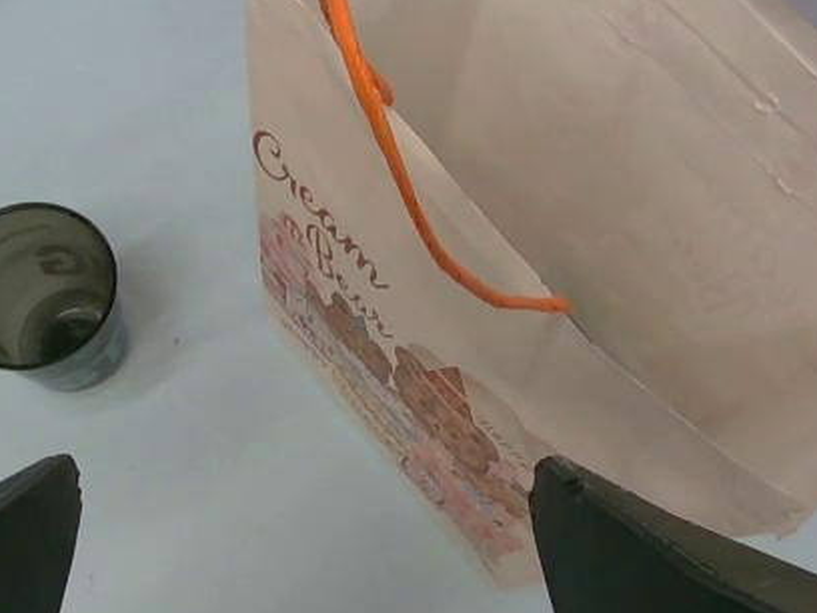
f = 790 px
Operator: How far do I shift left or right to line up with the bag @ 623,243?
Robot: I'd say 143 millimeters to the right.
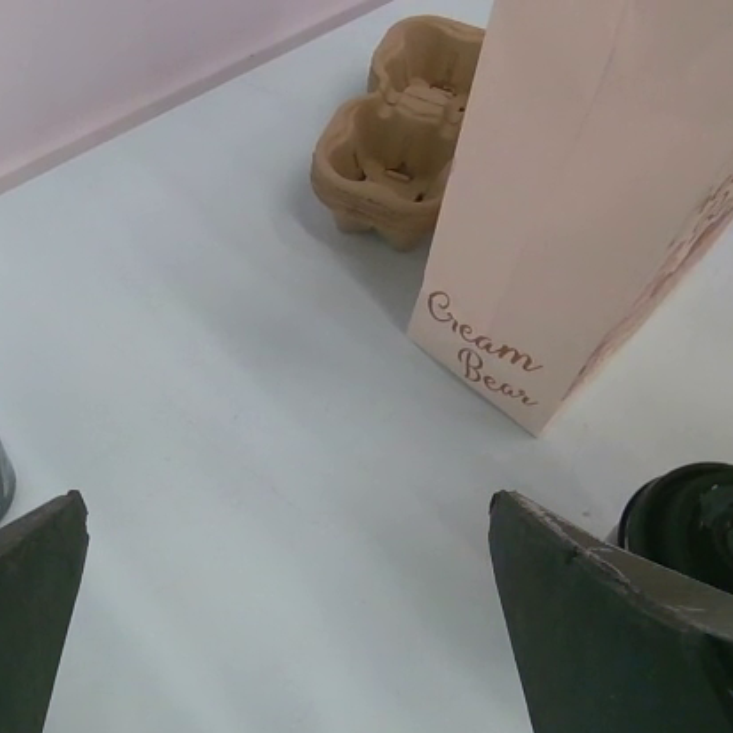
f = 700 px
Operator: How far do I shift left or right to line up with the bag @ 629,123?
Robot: I'd say 133 millimeters to the right.
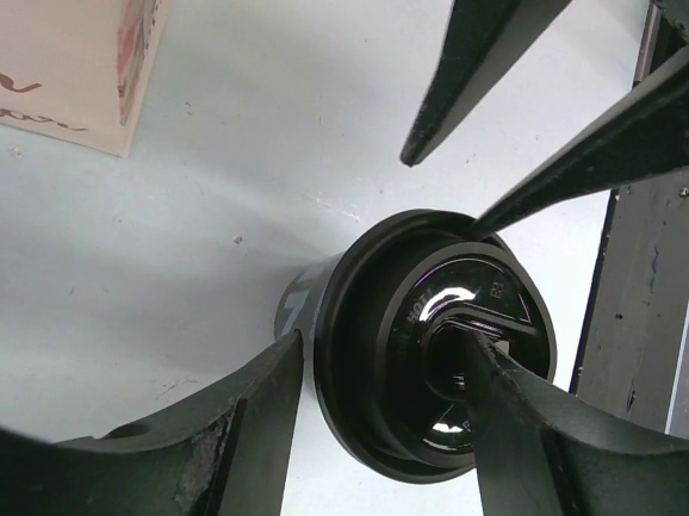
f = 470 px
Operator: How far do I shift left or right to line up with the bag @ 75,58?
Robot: I'd say 71 millimeters to the left.
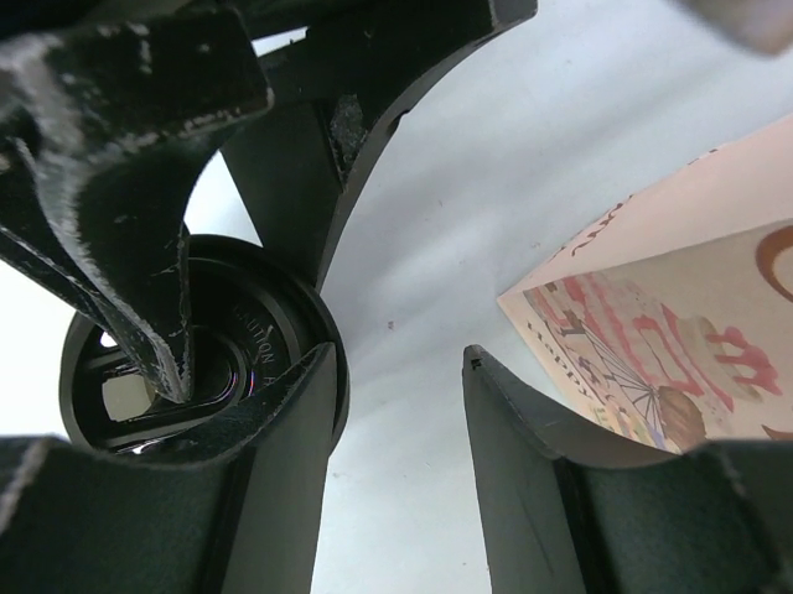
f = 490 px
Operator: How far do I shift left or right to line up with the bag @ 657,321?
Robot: I'd say 66 millimeters to the right.
